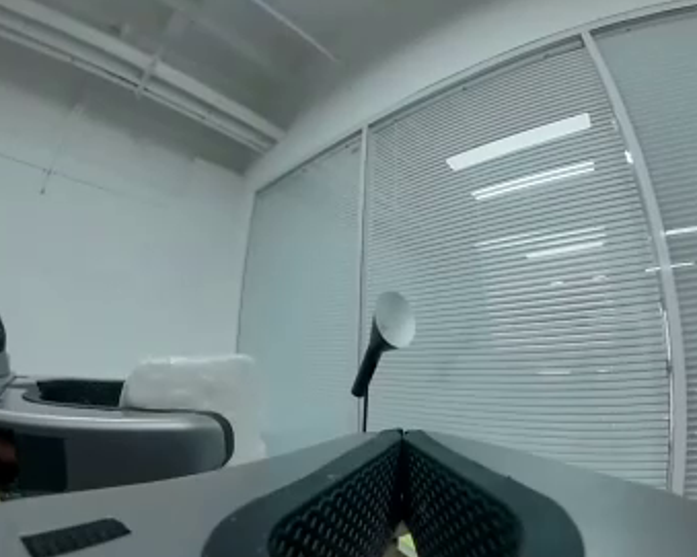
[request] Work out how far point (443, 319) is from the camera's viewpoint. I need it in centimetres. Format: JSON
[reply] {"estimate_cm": 100.1}
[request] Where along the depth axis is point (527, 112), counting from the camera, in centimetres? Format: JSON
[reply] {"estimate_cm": 91.5}
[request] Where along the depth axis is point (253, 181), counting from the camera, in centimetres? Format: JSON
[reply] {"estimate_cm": 225.1}
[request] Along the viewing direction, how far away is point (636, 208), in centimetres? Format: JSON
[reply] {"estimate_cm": 62.9}
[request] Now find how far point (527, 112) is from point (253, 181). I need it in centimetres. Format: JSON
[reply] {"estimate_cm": 188.5}
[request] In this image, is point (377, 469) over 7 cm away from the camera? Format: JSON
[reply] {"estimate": true}
